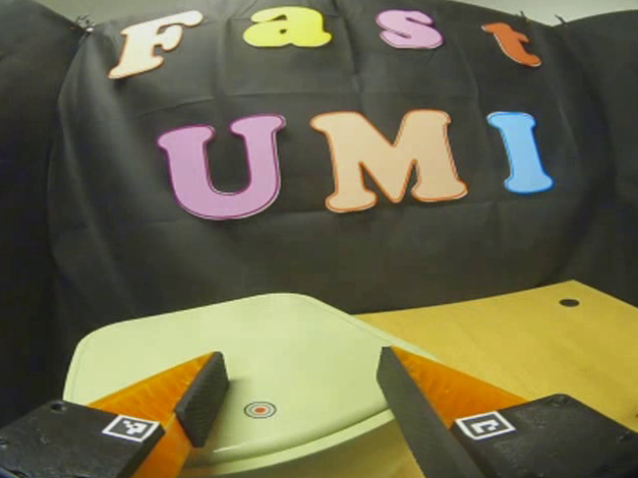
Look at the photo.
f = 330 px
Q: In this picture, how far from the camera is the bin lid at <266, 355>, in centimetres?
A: 18.4 cm.
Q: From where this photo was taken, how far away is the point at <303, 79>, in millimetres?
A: 720 mm.
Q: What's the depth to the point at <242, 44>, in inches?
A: 27.7 in.
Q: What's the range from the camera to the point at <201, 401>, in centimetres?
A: 10.8 cm.
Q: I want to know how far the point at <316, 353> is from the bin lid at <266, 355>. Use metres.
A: 0.032 m.
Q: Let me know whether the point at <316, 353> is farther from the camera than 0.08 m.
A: Yes.
